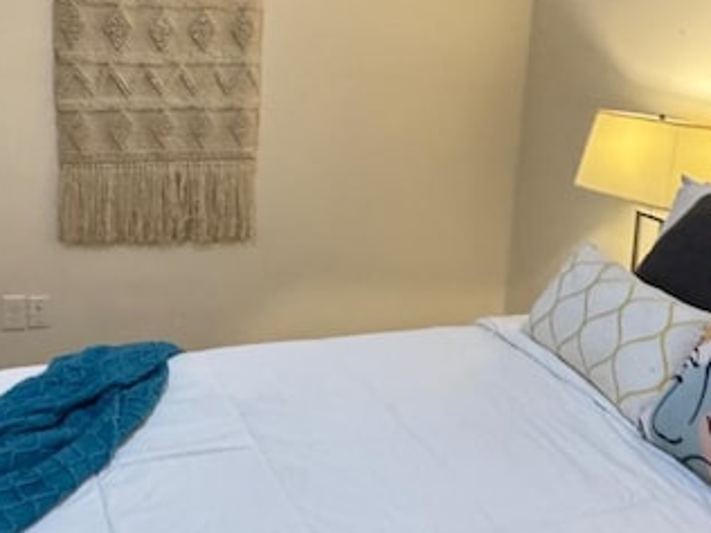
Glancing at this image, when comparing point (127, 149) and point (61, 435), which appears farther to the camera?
point (127, 149)

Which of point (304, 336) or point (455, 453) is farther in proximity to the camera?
point (304, 336)

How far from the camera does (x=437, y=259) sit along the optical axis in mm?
3416

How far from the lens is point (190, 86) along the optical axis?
9.04ft

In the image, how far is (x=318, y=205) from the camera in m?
3.14

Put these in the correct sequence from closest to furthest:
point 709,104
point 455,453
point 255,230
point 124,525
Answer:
point 124,525, point 455,453, point 709,104, point 255,230

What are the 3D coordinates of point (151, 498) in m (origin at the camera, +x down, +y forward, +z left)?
(0.38, 1.37, 0.35)

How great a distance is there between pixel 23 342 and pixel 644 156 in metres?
2.18

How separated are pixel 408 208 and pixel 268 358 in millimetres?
1491

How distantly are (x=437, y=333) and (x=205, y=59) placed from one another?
4.28 feet

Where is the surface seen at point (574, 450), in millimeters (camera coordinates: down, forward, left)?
(351, 1668, -420)

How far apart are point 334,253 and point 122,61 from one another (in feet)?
3.71

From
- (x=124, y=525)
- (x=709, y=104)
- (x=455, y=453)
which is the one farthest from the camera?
(x=709, y=104)

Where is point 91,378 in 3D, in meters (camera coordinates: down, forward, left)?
(0.23, 1.65, 0.55)

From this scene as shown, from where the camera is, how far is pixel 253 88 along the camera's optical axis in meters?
2.86

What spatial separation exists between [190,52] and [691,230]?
170 cm

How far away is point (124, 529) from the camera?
1.29 m

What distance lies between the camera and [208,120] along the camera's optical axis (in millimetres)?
2824

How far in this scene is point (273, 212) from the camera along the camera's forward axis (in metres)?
3.07

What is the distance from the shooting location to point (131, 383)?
167 cm

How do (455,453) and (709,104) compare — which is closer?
(455,453)

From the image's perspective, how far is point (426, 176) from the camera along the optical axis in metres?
3.28

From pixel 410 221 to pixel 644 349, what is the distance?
1.62 m
